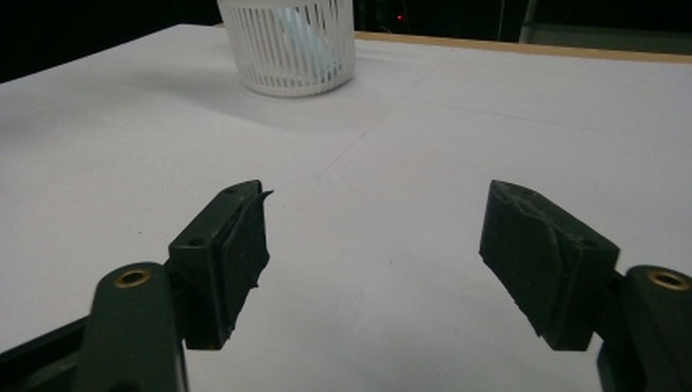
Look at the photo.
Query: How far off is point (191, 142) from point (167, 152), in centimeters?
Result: 2.0 cm.
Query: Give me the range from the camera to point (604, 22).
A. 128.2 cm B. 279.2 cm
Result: A
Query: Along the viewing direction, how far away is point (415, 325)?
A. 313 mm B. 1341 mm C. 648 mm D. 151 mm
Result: D
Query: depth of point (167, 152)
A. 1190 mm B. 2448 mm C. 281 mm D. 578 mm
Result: C
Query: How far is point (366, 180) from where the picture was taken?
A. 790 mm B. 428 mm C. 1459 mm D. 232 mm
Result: D
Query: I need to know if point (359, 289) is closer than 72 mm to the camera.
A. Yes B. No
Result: B
